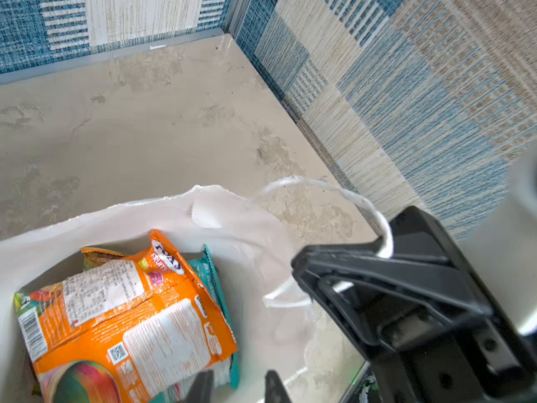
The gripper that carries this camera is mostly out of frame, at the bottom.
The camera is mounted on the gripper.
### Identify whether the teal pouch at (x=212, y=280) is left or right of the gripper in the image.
Pretty sure it's left.

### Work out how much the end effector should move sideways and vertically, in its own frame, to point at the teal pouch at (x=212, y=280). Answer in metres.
It's 0.02 m left and 0.09 m down in the gripper's frame.

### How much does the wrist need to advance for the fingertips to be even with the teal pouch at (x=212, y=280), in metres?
0.18 m forward.

